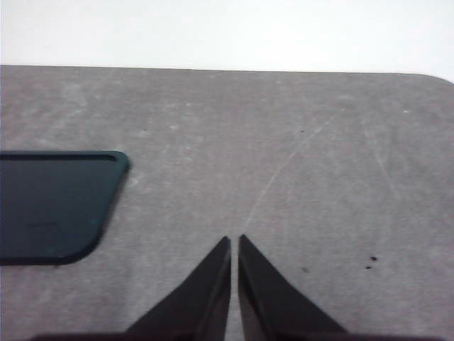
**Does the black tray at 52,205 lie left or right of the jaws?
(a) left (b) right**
a

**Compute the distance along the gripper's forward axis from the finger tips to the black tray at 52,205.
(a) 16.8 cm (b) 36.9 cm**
a

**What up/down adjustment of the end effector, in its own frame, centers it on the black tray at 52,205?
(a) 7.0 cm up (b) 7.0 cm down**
b

